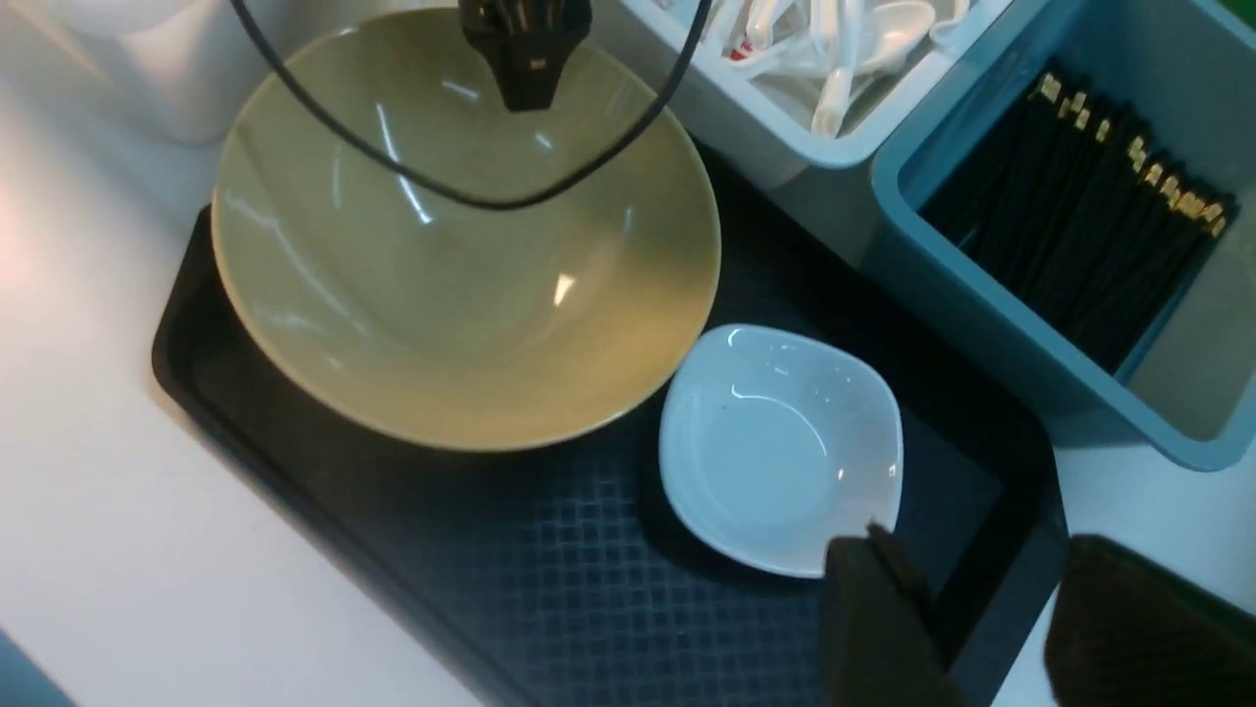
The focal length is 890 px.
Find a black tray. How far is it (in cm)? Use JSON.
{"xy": [530, 553], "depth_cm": 42.2}
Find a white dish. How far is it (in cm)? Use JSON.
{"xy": [782, 423], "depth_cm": 46.8}
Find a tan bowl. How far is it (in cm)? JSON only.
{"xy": [482, 330], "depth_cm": 44.4}
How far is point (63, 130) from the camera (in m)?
0.45
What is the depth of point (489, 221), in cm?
46.6
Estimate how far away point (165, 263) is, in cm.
43.4
